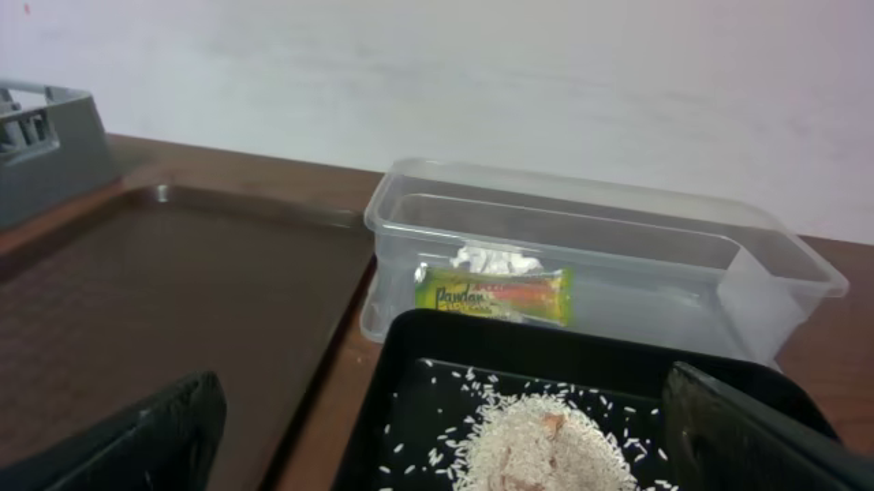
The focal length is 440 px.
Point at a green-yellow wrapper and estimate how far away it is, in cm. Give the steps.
Pixel: (523, 298)
Edges: (415, 294), (569, 297)
Apparent span = sqrt((569 - 415)^2 + (297 - 294)^2) = 154 px
Actual span ≈ 12.8 cm
Depth = focal length * actual span / apparent span = 440 * 12.8 / 154 = 36.6 cm
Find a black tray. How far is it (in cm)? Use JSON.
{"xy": [538, 355], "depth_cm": 30.6}
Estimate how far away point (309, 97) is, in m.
0.590
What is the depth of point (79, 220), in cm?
43.9
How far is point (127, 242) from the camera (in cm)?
41.7
